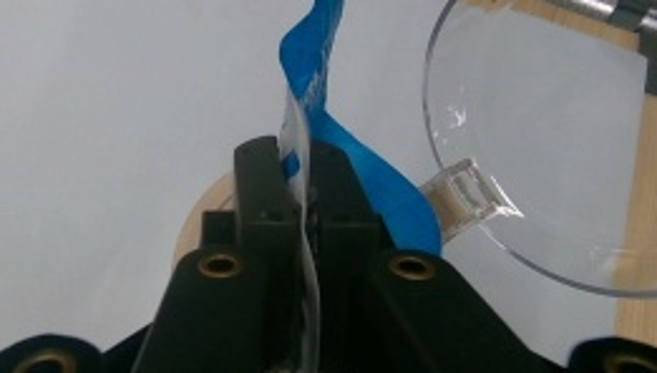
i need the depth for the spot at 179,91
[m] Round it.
0.27 m from the camera.

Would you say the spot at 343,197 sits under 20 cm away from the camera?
Yep

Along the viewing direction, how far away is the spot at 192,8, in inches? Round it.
Approximately 11 in.

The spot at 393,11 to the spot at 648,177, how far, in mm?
About 161 mm.

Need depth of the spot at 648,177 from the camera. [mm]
About 316 mm.

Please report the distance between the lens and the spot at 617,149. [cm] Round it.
About 31 cm from the camera.

